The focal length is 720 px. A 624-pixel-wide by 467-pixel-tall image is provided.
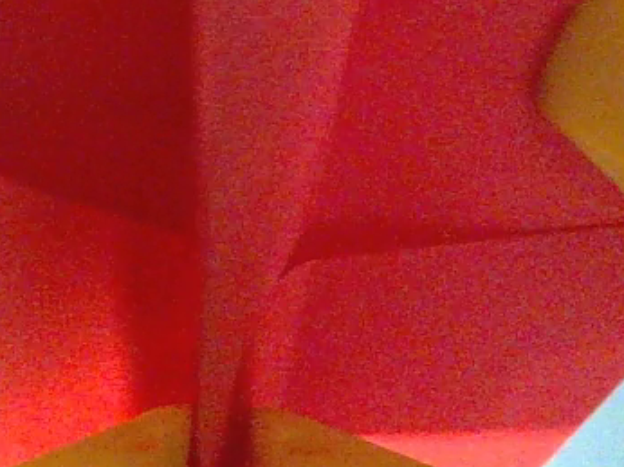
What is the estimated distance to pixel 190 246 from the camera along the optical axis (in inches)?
3.91

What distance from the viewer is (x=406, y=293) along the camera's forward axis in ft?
0.40

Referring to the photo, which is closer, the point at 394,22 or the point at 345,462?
the point at 345,462

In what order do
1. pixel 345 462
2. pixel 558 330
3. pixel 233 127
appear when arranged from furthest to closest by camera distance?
pixel 558 330 > pixel 233 127 > pixel 345 462

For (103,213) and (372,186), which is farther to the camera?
(372,186)

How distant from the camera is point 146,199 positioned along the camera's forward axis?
9.4 centimetres

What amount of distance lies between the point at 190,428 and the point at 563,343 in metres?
0.09

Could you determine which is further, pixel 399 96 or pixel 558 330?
pixel 558 330

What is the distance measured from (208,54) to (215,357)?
0.04m

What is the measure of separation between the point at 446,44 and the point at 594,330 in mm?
67

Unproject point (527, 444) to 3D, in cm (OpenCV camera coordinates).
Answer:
(4.2, 4.2, 15.3)

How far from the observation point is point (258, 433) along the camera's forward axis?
0.274 feet

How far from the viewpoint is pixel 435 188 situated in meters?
0.12

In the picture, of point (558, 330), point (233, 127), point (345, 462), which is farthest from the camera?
point (558, 330)

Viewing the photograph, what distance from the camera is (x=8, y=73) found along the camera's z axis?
8.0 cm

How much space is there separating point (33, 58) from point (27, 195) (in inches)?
0.66

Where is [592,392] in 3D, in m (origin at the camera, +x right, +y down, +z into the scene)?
(0.056, 0.032, 0.156)

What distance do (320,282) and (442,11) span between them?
0.154ft

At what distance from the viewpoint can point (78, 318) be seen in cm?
9.2

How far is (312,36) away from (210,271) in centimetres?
3.8

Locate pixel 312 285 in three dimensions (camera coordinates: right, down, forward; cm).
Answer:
(0.0, 0.8, 11.3)

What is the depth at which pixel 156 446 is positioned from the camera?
0.256ft

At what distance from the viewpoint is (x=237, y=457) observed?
9.2 cm
